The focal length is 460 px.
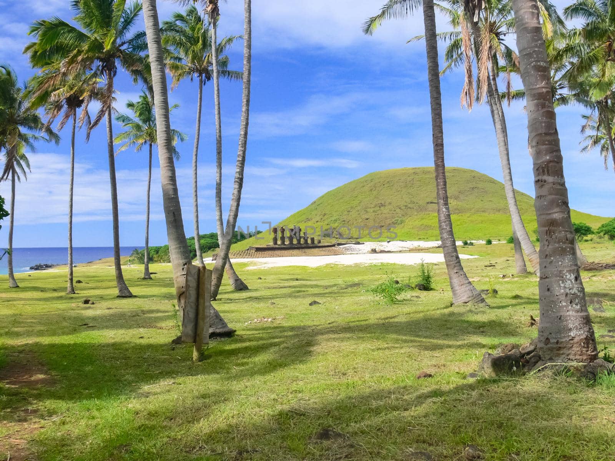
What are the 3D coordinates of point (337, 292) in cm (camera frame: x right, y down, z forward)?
(116, 238, 1770)

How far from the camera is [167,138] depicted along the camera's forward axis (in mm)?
9977

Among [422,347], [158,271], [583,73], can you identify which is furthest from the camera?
[158,271]

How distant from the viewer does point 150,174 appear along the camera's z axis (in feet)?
110

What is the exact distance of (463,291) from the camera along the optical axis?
40.2 ft

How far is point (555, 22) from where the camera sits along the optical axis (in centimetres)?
2286

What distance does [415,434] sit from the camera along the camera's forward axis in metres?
4.33

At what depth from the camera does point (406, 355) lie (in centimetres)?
758

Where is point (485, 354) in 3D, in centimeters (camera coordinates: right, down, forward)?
(243, 170, 630)

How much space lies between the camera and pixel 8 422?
17.2 ft

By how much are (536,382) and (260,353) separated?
462 cm

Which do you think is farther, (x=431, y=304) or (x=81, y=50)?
(x=81, y=50)

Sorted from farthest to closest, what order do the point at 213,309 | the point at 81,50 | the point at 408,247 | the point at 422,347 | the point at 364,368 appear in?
1. the point at 408,247
2. the point at 81,50
3. the point at 213,309
4. the point at 422,347
5. the point at 364,368

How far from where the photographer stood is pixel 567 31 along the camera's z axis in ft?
78.4

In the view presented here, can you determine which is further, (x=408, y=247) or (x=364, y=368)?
(x=408, y=247)

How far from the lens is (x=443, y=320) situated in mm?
10742

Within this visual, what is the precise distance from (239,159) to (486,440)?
12.1 meters

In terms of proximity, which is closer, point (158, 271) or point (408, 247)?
point (158, 271)

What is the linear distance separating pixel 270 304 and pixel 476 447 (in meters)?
11.5

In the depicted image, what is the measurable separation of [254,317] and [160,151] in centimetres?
514

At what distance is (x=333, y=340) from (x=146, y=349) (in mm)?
3676

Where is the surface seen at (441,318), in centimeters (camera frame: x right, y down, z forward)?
(317, 209, 1094)

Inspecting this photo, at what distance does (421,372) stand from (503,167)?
13.7 metres
